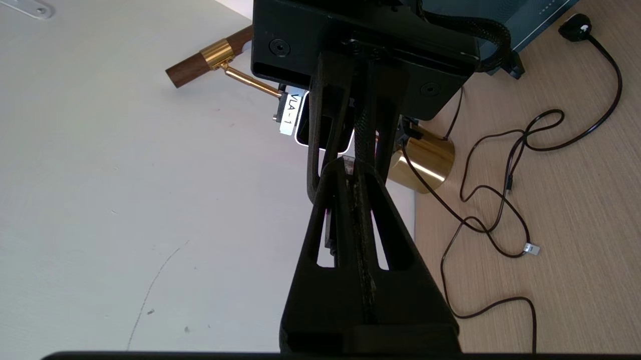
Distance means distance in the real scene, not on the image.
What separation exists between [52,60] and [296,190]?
0.43m

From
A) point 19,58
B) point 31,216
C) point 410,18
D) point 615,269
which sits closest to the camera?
point 410,18

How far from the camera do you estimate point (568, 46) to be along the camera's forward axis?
18.03 inches

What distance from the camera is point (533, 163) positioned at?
1.414 feet

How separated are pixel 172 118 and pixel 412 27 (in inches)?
18.83

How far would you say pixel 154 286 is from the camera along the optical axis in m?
0.40

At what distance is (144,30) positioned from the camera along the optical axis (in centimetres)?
63.0

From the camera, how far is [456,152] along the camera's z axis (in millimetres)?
595

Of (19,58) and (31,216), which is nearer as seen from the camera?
(31,216)

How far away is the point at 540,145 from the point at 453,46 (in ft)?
1.15

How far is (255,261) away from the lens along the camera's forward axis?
469 mm

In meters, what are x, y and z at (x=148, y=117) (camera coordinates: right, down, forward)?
(-0.271, -0.106, 0.528)

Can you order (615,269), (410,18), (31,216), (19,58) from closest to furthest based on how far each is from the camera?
(410,18) → (615,269) → (31,216) → (19,58)

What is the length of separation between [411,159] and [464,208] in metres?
0.12

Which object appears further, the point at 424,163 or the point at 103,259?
the point at 424,163

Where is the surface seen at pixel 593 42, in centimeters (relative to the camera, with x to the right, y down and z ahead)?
(35.5, -18.0, 41.6)

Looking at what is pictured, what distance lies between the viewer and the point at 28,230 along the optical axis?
0.39 meters

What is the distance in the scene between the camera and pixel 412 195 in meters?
0.66

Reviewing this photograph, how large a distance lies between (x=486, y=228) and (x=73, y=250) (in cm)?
53.3

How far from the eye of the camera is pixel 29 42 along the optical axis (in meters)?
0.52

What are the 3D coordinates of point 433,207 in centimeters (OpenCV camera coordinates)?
(21.2, 4.4, 59.3)

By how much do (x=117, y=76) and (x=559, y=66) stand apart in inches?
26.79

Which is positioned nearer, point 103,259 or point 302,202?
point 103,259
